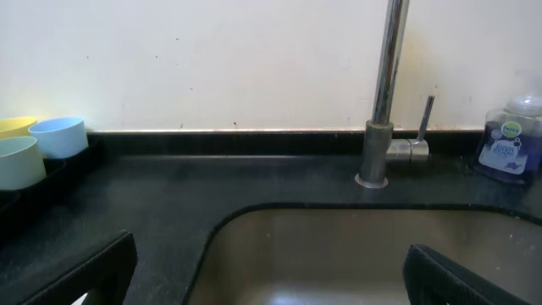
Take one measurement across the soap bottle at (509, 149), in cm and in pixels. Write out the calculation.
Actual size ≈ 13.4 cm
Edges: (502, 181), (524, 95)
Size in the image = sqrt((524 - 502)^2 + (181 - 95)^2) = 89 px
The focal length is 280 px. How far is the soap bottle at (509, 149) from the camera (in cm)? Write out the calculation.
Depth = focal length * actual size / size in the image = 280 * 13.4 / 89 = 42.2 cm
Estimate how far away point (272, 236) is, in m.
0.375
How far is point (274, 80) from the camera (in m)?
0.493
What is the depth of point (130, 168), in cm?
49.7
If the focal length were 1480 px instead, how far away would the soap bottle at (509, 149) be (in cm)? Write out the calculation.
Depth = focal length * actual size / size in the image = 1480 * 13.4 / 89 = 222.8 cm
